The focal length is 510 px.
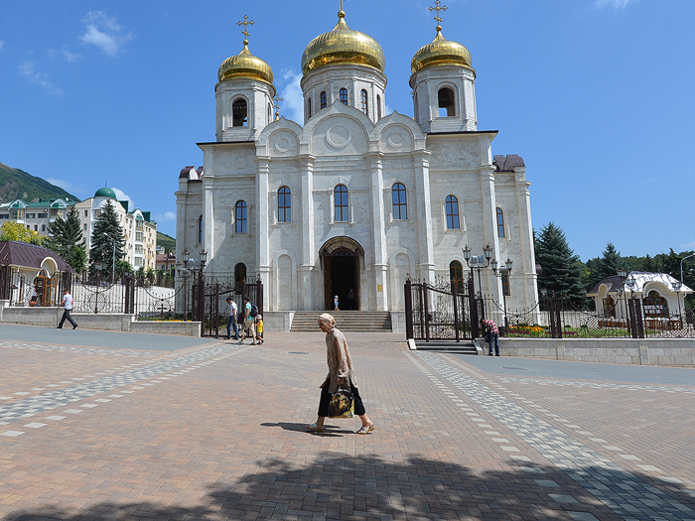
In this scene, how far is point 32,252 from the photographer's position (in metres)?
31.1

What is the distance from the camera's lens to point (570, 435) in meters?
6.79

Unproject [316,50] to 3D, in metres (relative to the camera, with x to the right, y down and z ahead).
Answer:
(-2.09, -13.99, 33.39)

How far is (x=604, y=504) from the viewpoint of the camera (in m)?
4.33

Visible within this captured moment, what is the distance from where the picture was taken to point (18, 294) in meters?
24.7

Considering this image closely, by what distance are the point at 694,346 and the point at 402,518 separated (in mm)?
17056

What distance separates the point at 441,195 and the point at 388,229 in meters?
4.15

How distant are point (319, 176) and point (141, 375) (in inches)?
874

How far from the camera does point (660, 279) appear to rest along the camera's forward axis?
32.8 meters

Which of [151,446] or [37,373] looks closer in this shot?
[151,446]

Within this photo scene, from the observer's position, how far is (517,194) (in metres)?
32.3

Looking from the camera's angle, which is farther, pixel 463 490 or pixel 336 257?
pixel 336 257

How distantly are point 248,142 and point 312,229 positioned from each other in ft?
23.1

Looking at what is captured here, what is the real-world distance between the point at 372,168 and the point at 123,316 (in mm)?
16319

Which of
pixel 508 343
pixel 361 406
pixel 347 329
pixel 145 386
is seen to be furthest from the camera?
pixel 347 329

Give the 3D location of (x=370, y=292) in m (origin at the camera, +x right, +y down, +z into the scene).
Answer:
(1.26, 1.71, 28.99)

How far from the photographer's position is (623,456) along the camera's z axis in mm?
5864

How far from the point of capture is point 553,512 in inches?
162

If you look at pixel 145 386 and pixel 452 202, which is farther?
pixel 452 202

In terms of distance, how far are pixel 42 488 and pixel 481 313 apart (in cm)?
1755

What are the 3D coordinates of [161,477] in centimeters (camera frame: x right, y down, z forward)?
(-155, 179, 427)

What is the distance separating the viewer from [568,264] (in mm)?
42681

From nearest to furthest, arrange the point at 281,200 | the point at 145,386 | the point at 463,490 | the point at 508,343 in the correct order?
the point at 463,490, the point at 145,386, the point at 508,343, the point at 281,200
